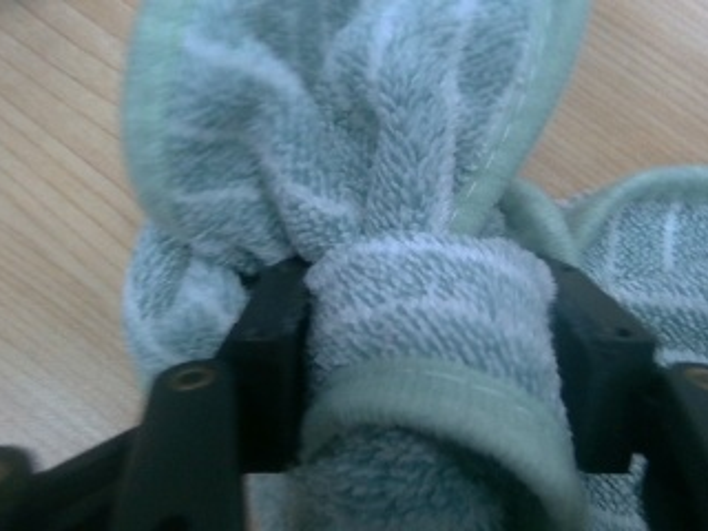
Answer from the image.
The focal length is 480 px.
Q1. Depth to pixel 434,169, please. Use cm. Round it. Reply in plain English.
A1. About 8 cm.

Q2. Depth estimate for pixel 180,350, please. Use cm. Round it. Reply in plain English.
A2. Looks like 9 cm.

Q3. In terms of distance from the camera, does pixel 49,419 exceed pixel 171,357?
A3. yes

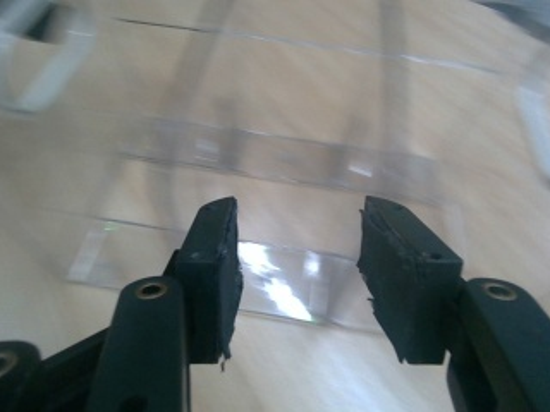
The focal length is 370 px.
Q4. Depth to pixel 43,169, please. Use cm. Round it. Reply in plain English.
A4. About 27 cm.

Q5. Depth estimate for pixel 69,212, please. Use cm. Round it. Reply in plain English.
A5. Looks like 25 cm.

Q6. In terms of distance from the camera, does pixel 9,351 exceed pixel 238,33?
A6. no

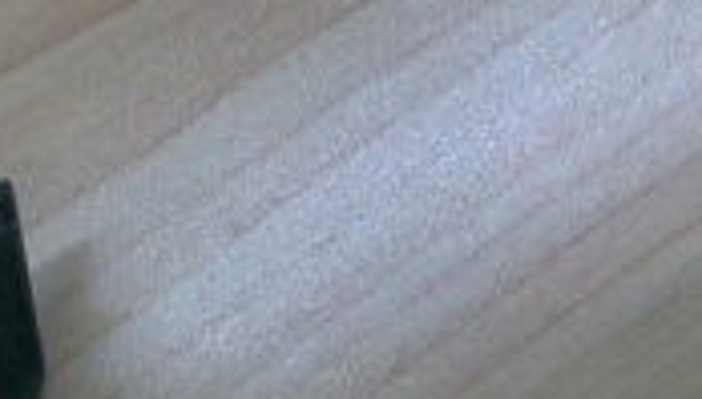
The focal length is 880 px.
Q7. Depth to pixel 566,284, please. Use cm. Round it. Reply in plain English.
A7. About 10 cm.

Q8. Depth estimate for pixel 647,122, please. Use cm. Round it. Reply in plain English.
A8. Looks like 10 cm.

